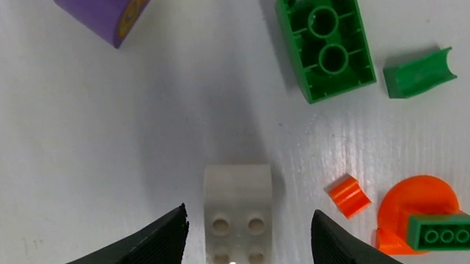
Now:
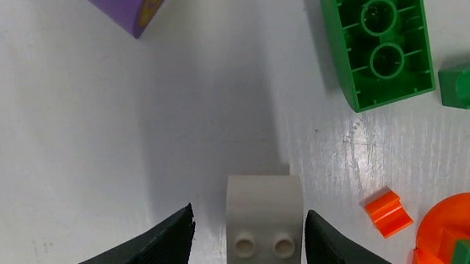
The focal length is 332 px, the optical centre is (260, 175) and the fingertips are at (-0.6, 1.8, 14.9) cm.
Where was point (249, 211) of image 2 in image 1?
[223, 195]
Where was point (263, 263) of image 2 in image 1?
[238, 241]
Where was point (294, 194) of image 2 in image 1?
[263, 180]
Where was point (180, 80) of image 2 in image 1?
[157, 84]
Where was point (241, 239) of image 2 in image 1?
[217, 219]
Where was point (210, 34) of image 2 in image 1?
[183, 43]
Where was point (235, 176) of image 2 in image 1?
[212, 166]
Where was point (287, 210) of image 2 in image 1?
[257, 193]
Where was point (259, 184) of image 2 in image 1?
[232, 171]
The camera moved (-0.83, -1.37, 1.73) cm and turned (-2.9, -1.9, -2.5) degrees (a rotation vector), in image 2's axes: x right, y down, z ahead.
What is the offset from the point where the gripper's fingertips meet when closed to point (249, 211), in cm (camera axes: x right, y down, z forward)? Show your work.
In image 1: (223, 195)
Lens distortion: small
With the camera's turn undone = (223, 195) rotated by (2.9, 1.9, 2.5) degrees = (234, 177)
Disparity in y = 177 - 211 = -34 px
Pixels from centre = 177 - 175 = 2 px
Depth = (focal length × move down - pixels from centre × move ahead) / disparity = (332 × (-1.37) - 2 × 1.73) / (-34) = (-454.84 - 3.46) / (-34) = -458.3 / (-34) = 13.5 cm
Right of the camera = (x - centre x) × depth / focal length = (249 - 260) × 13.5 / 332 = -0.4 cm
Down from the camera = (y - centre y) × depth / focal length = (211 - 175) × 13.5 / 332 = 1.5 cm
Offset = (right, down, depth) - fingertips = (-0.4, 1.5, 13.5) - (-0.6, 1.8, 14.9) = (0.2, -0.3, -1.4) cm
If I closed now, would that point be between the fingertips? maybe
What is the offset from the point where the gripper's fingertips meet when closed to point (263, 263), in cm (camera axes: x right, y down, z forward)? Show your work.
In image 1: (238, 241)
Lens distortion: small
With the camera's turn undone = (238, 241) rotated by (2.9, 1.9, 2.5) degrees = (247, 223)
Disparity in y = 223 - 263 = -40 px
Pixels from centre = 223 - 175 = 48 px
Depth = (focal length × move down - pixels from centre × move ahead) / disparity = (332 × (-1.37) - 48 × 1.73) / (-40) = (-454.84 - 83.04) / (-40) = -537.88 / (-40) = 13.4 cm
Right of the camera = (x - centre x) × depth / focal length = (263 - 260) × 13.4 / 332 = 0.1 cm
Down from the camera = (y - centre y) × depth / focal length = (263 - 175) × 13.4 / 332 = 3.6 cm
Offset = (right, down, depth) - fingertips = (0.1, 3.6, 13.4) - (-0.6, 1.8, 14.9) = (0.7, 1.8, -1.5) cm
If I closed now, would that point be between the fingertips? yes
